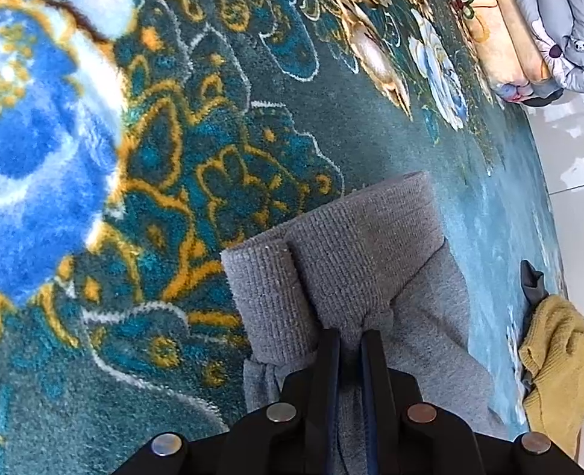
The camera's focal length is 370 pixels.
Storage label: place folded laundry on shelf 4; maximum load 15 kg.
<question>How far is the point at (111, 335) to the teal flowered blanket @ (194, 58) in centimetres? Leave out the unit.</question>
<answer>11.4</answer>
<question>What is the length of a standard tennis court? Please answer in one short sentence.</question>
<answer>A standard tennis court is 23.77 metres long.</answer>
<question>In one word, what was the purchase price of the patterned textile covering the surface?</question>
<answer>Unknown</answer>
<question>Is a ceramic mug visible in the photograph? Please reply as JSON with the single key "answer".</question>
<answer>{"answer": "no"}</answer>
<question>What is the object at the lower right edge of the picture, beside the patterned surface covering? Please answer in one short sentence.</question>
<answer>It is a mustard-yellow piece of fabric.</answer>
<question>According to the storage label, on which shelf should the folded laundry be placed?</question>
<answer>On shelf 4.</answer>
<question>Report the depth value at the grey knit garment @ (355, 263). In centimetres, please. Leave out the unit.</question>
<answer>13.2</answer>
